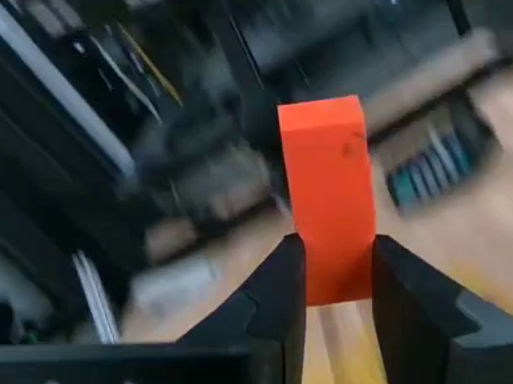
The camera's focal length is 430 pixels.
<question>What is the true length of the small red block, not its size in pixels? Roughly is fine. Say it as you would aloud.</question>
<answer>fifty-one millimetres</answer>
<question>Before the grasp: does the small red block fit within a 9 millimetres grip aperture? Answer yes or no.</question>
<answer>no</answer>
